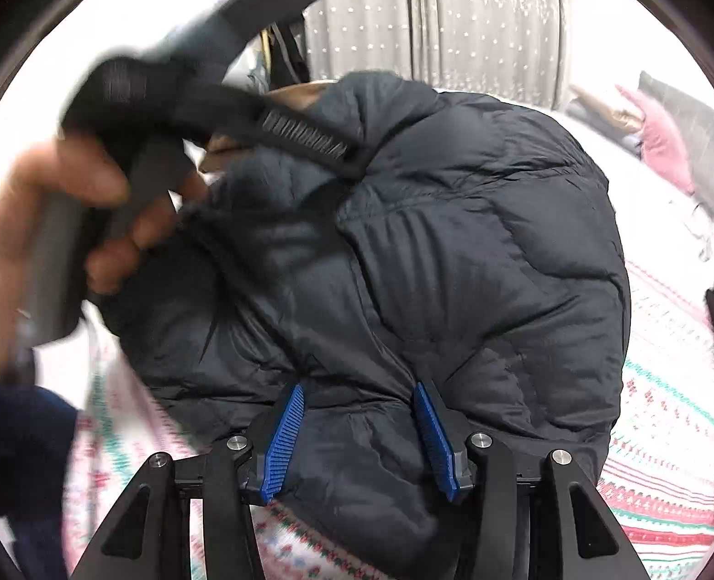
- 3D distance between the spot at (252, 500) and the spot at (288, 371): 6.7 cm.
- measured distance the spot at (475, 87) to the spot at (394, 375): 68.5 cm.
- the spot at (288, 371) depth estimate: 11.6 cm.
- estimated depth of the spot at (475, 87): 48.6 cm.
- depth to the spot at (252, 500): 5.0 cm.
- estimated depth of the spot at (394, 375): 11.0 cm.
